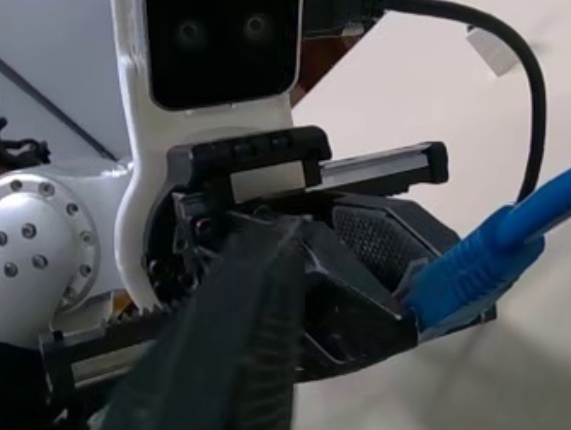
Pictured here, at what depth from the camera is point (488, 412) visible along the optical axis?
0.760ft

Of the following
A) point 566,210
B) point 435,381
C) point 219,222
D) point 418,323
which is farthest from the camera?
point 435,381

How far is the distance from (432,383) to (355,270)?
0.152 meters

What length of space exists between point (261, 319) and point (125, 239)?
0.130 metres

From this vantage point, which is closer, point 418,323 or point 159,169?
point 418,323

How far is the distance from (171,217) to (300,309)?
0.320 feet

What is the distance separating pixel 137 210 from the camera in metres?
0.189

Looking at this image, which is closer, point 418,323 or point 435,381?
point 418,323

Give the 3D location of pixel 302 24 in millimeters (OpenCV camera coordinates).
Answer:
(5, -52, 186)

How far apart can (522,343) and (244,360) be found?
0.195 m

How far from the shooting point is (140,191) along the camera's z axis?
187mm

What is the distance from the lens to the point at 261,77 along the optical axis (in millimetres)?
180

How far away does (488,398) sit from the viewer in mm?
235

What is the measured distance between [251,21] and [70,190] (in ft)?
0.379

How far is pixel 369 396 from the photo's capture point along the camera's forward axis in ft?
0.941

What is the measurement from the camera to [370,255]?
0.159m

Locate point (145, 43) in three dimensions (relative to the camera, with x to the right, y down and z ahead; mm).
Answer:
(-33, -41, 164)

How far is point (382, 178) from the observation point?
0.678 feet

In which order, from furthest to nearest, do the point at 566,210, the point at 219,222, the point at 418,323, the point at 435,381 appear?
1. the point at 435,381
2. the point at 219,222
3. the point at 418,323
4. the point at 566,210

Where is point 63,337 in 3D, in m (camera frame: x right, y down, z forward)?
(-0.053, 0.030, 0.175)

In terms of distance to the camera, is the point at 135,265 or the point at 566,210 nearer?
the point at 566,210

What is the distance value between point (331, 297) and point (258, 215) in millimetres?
44

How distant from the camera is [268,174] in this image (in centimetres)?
16.6
